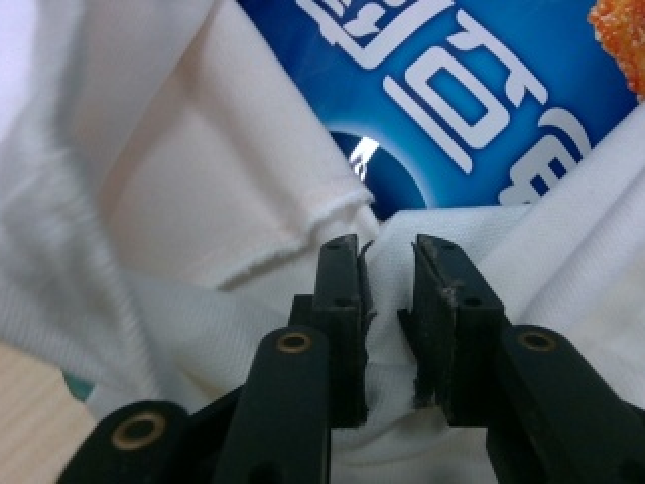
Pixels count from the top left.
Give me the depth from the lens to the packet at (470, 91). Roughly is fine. 128 millimeters
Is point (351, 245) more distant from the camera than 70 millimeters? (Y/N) Y
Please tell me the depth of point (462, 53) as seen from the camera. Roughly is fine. 129 millimeters
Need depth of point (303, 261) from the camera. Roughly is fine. 115 millimeters
